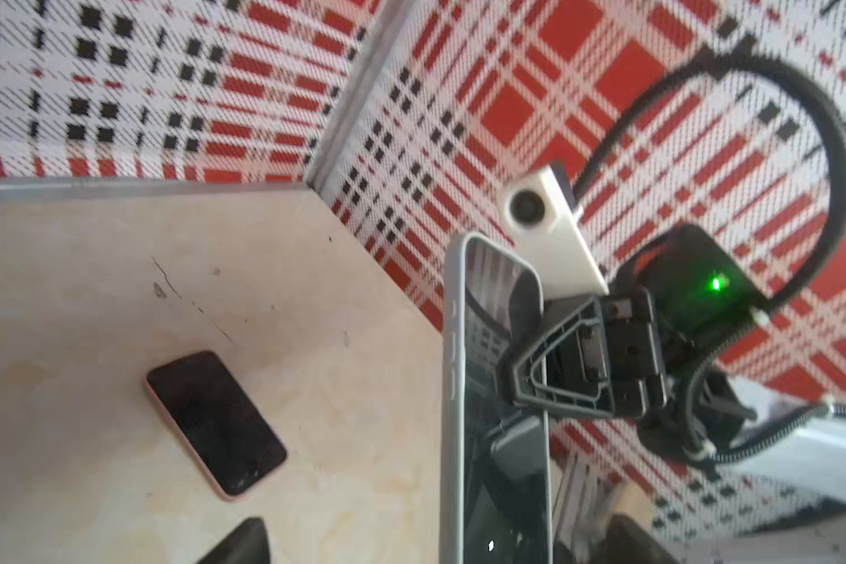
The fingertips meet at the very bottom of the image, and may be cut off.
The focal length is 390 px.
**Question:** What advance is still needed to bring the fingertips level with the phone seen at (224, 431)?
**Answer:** 0.239 metres ahead.

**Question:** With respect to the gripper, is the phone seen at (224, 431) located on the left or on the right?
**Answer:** Left, I think.

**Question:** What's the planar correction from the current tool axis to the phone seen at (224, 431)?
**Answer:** It's 0.209 metres to the left and 0.178 metres down.

